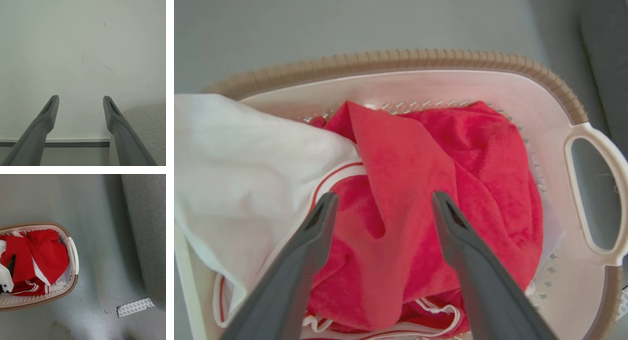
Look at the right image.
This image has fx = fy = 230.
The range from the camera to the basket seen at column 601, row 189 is 415 mm.
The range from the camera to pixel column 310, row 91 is 167 mm.
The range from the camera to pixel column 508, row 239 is 170 mm.
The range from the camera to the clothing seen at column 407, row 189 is 149 mm.
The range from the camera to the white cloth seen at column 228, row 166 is 124 mm.
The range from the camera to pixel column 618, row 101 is 355 mm.
